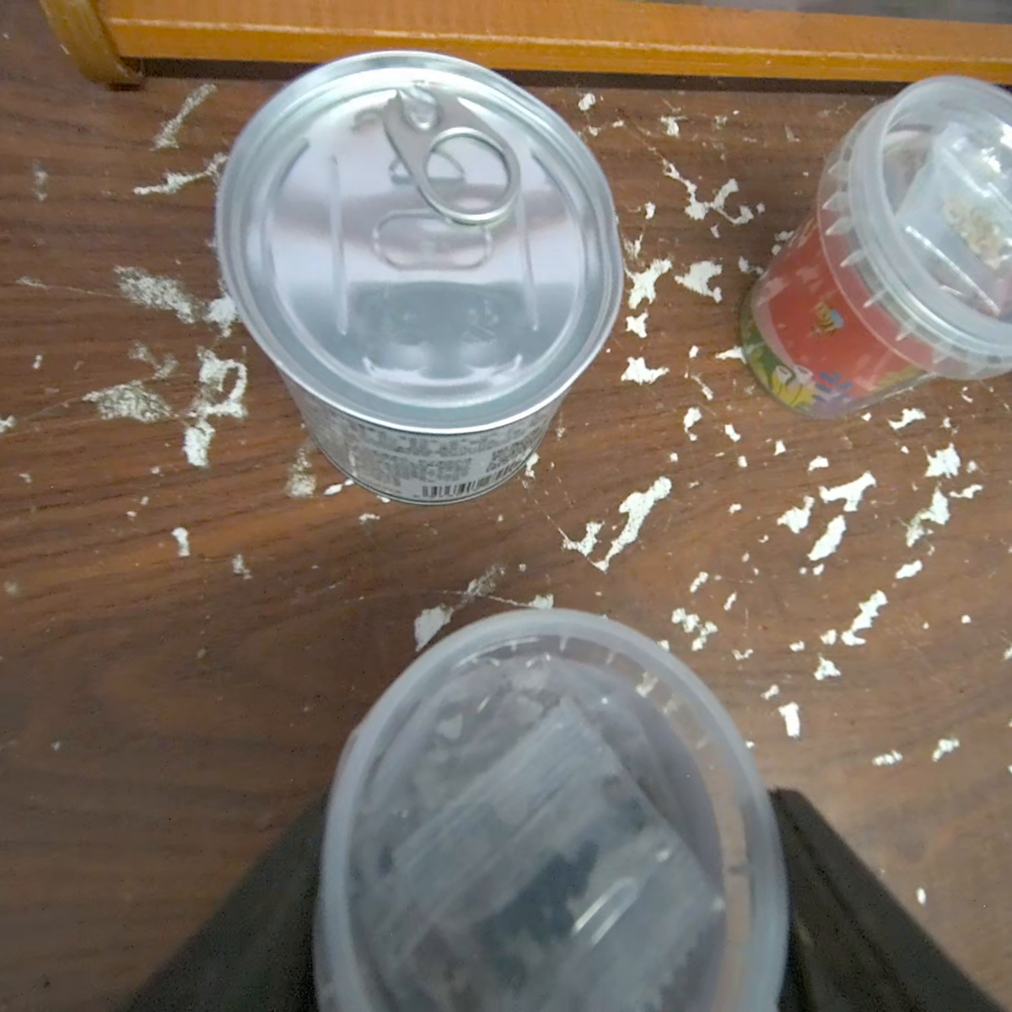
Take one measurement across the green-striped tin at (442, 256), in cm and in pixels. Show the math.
Actual size ≈ 7.6 cm
Edges: (269, 359), (598, 164)
Size in pixels = sqrt((598 - 269)^2 + (359 - 164)^2) = 382 px
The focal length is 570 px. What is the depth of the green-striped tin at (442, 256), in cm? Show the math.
Depth = focal length * actual size / size in pixels = 570 * 7.6 / 382 = 11.3 cm
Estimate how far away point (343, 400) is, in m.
0.100
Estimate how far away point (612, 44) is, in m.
0.177
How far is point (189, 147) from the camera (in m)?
0.165
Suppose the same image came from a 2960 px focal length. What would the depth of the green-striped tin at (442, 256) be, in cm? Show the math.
Depth = focal length * actual size / size in pixels = 2960 * 7.6 / 382 = 58.9 cm
